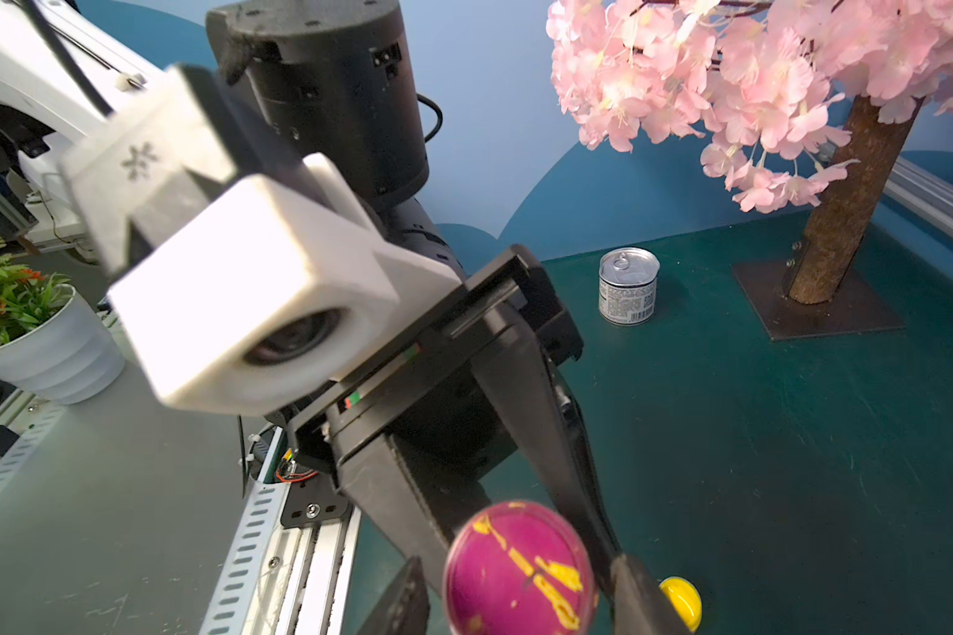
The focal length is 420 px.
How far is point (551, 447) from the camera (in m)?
0.123
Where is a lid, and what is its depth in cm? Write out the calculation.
Location: (628, 266)
Endpoints: (600, 266), (659, 266)
Span in pixels = 659 − 600 = 59 px
True span ≈ 7.3 cm
Depth = focal length × true span ÷ span in pixels = 420 × 7.3 ÷ 59 = 52.0 cm
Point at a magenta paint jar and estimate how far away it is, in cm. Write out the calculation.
Location: (521, 588)
Endpoints: (446, 613), (592, 573)
Span in pixels = √((592 − 446)² + (613 − 573)²) = 151 px
True span ≈ 3.3 cm
Depth = focal length × true span ÷ span in pixels = 420 × 3.3 ÷ 151 = 9.2 cm
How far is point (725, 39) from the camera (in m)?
0.276
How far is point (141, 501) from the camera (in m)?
0.471
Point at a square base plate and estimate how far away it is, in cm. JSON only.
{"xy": [854, 313], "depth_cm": 49.9}
